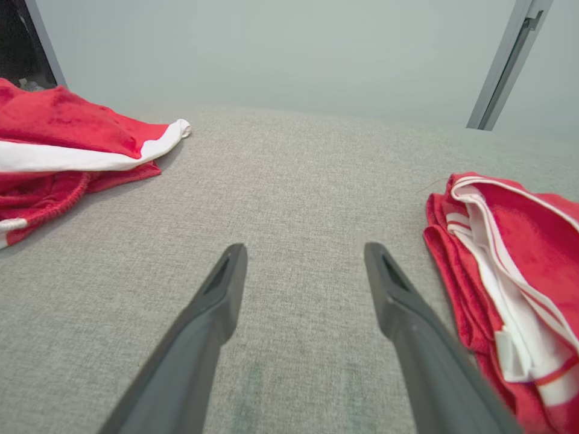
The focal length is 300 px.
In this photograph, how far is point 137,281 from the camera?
184 mm

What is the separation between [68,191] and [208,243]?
12.5cm

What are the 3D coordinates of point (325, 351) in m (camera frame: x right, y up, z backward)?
(0.019, -0.071, -0.150)

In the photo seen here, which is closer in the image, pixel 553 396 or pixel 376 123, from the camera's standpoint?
pixel 553 396

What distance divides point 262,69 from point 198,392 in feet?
2.279

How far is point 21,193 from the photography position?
22.9 cm

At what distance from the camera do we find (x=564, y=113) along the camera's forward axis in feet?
1.996

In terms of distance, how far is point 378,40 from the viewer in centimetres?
58.8

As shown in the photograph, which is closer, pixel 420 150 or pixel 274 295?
pixel 274 295

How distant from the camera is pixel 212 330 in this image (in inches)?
2.94

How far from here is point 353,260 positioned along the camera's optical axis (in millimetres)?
191

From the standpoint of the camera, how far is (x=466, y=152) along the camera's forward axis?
1.030 ft

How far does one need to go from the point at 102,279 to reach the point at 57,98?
0.484ft

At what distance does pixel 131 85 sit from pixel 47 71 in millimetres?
214

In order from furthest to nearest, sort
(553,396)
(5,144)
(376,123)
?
(376,123), (5,144), (553,396)

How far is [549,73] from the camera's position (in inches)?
22.48

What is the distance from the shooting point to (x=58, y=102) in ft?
0.760

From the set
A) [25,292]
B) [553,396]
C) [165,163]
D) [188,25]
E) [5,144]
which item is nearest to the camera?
[553,396]

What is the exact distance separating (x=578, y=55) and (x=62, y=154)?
2.829 ft

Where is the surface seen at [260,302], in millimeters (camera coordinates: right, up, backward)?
(-16, -50, -171)

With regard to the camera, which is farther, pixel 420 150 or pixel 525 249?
pixel 420 150

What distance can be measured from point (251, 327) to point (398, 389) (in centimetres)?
8.2

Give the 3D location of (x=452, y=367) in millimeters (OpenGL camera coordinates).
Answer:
(34, -32, -58)
